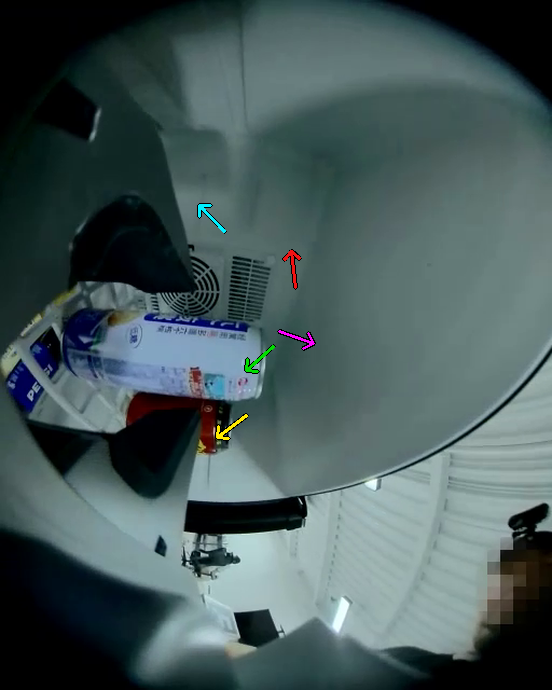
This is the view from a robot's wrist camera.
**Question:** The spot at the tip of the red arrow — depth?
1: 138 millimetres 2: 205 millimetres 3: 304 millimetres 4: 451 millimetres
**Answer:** 2

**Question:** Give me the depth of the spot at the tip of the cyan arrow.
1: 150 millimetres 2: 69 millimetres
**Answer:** 1

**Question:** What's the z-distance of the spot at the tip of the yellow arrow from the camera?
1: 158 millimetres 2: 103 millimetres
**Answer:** 1

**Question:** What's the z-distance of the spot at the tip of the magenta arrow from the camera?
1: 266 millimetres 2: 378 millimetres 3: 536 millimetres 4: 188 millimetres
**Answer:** 4

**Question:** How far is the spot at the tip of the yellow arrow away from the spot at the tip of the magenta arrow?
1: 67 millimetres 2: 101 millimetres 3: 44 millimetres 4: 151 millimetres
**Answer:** 4

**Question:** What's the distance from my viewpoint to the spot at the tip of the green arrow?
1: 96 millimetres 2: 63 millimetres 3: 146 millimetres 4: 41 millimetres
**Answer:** 1

